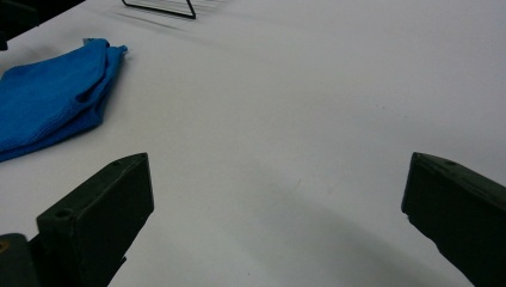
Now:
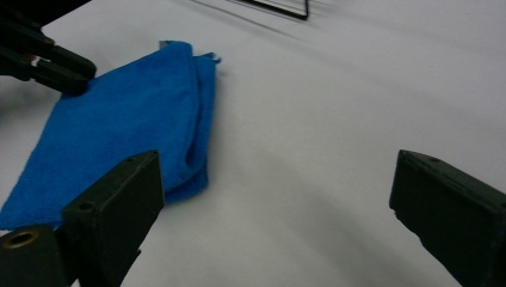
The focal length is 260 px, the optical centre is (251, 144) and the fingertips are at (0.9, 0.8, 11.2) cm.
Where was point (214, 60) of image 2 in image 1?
[123, 49]
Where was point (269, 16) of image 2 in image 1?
[165, 18]
